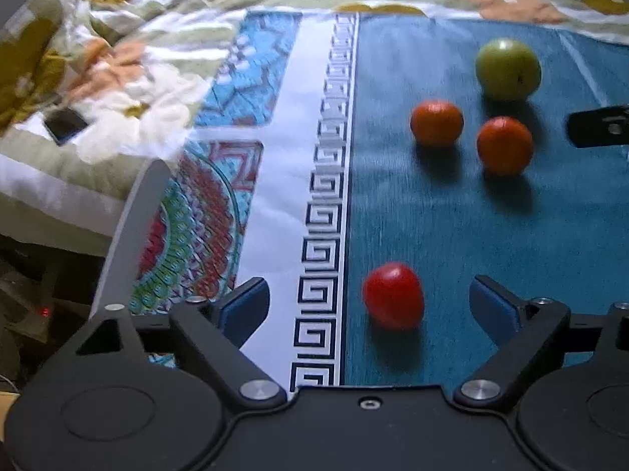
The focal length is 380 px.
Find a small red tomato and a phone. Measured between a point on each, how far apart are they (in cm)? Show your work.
Small red tomato: at (391, 287), depth ~ 17.8 cm
Phone: at (63, 122), depth ~ 56.5 cm
Gap across the image ~ 67.1 cm
Depth gap = 56.5 - 17.8 = 38.7 cm
Distance = sqrt(gap across the image**2 + depth gap**2) = sqrt(67.1**2 + 38.7**2) = 77.5 cm
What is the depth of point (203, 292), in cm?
19.8
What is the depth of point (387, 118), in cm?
28.0
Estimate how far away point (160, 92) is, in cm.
60.7
